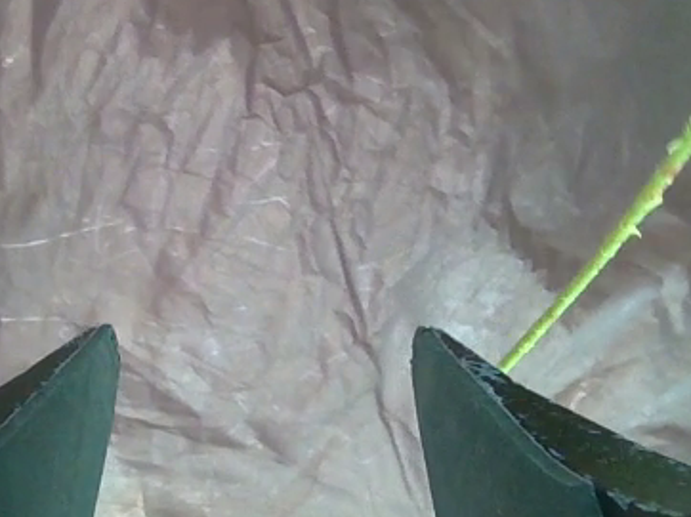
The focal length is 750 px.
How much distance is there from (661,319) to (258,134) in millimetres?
262

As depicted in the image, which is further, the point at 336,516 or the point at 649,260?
the point at 649,260

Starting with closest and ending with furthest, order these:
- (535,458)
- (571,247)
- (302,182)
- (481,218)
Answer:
(535,458) < (302,182) < (481,218) < (571,247)

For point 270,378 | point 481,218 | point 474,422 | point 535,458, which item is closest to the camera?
point 535,458

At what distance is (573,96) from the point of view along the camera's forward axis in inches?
14.70

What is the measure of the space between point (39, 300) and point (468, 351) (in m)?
0.201

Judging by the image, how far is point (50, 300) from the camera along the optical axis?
0.911 feet

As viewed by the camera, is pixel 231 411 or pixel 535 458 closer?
pixel 535 458

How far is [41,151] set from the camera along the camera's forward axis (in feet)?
0.845

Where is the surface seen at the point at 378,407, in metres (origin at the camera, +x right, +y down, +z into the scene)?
(0.016, 0.074, 0.375)

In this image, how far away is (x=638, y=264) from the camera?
420mm

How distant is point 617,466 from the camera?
0.083 metres

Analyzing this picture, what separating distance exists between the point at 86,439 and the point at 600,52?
329 mm

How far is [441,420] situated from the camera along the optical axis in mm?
128

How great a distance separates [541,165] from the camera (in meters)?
0.377

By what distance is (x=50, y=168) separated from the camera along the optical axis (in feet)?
0.857

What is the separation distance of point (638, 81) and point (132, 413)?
29.6 cm

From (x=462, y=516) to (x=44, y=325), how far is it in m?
0.213

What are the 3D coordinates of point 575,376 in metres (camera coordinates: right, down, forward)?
(0.125, 0.065, 0.423)

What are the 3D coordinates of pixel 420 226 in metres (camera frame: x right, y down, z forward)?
(0.034, -0.015, 0.352)

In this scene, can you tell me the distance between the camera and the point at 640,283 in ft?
1.385

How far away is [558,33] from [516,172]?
0.218ft

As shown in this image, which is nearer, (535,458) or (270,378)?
(535,458)
